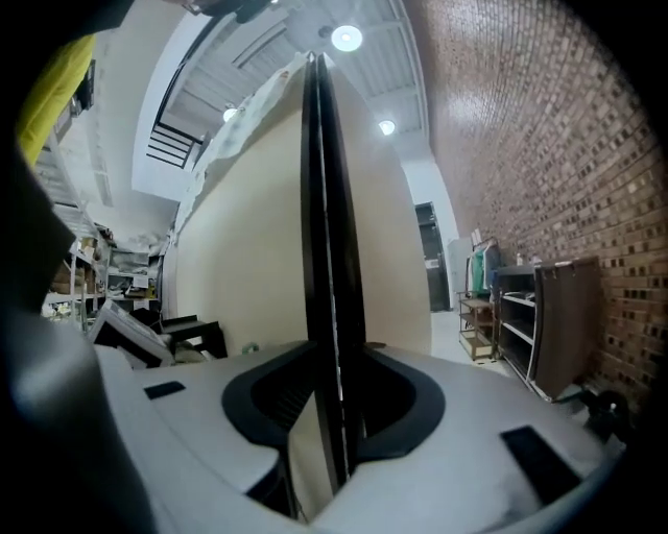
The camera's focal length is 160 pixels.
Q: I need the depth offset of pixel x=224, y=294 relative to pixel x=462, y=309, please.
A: About -1664 mm
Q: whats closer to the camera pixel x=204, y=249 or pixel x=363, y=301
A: Pixel x=363, y=301
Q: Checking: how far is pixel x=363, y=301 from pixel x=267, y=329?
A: About 127 mm
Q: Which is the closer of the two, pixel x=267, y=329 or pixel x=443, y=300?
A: Pixel x=267, y=329
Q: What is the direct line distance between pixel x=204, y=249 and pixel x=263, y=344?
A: About 322 mm
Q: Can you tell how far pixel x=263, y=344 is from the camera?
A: About 189 mm
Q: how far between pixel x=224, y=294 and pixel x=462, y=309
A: About 2770 mm
